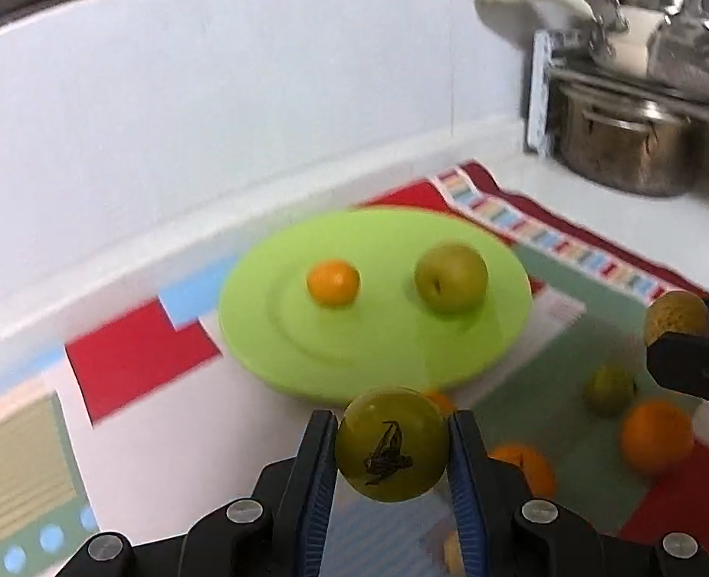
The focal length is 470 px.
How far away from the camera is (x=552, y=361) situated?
28.0 cm

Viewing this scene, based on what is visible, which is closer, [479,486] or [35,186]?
[479,486]

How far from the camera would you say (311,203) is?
0.41 m

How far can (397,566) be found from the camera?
0.611 ft

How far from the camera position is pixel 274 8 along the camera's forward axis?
322 millimetres

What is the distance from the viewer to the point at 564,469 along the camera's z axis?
0.22 metres

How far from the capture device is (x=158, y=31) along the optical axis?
0.28 meters

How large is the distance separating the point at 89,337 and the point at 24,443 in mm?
97

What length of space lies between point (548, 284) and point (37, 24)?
0.42 meters

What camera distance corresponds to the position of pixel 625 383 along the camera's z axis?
0.23 meters

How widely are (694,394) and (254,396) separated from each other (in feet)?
0.78

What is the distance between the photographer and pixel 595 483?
0.20 metres

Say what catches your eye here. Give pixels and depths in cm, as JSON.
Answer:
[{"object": "marked green fruit", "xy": [393, 454], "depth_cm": 10.2}]

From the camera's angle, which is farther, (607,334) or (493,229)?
(493,229)

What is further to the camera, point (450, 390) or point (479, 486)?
point (450, 390)

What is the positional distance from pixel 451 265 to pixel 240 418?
0.16 meters

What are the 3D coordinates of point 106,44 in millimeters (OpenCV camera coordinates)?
(-173, -167, 260)

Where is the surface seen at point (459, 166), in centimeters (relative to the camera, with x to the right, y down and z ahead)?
(11.1, -13.1, 48.5)
